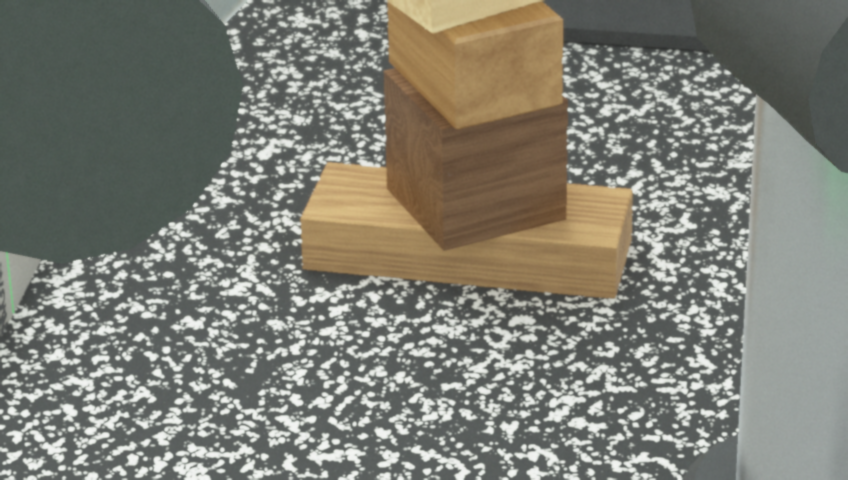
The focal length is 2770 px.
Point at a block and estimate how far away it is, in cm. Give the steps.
Location: (483, 63)
Edges: (474, 21), (474, 124)
Span in the image = 124 - 21 = 103 px
Physical span: about 3.6 cm
Distance = focal length * physical span / span in the image = 2770 * 3.6 / 103 = 96.8 cm
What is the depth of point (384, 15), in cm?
117.6
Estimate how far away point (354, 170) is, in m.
1.02
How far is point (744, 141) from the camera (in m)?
1.08
